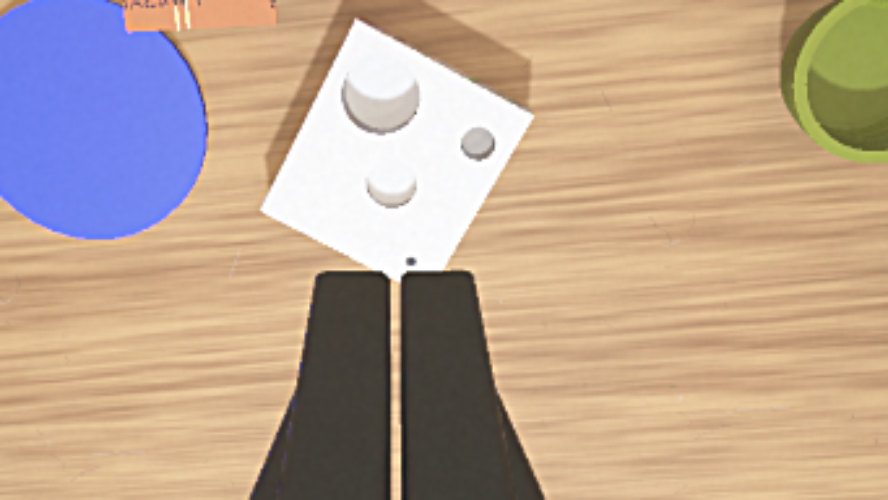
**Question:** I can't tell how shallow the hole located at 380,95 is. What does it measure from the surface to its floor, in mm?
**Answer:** 13

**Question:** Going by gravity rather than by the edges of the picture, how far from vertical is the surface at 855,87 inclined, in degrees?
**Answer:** 90

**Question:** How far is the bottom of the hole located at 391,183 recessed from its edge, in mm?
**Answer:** 5

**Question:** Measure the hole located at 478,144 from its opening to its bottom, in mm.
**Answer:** 12

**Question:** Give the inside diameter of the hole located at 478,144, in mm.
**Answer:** 13

